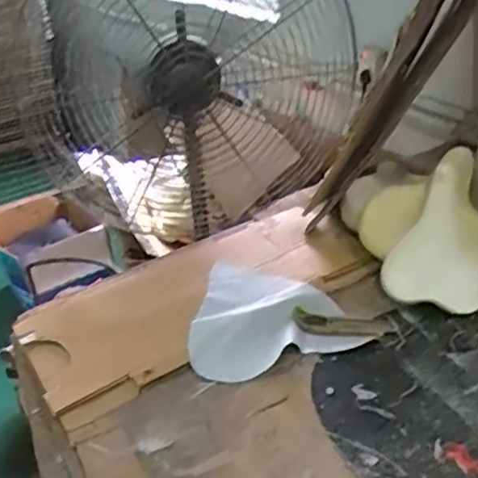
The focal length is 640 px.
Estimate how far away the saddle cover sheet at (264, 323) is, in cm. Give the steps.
Endpoints: (202, 301), (371, 340)
Real size ≈ 28.2 cm
Size in pixels = sqrt((371 - 202)^2 + (340 - 301)^2) = 173 px
Depth = focal length * real size / size in pixels = 640 * 28.2 / 173 = 104.3 cm
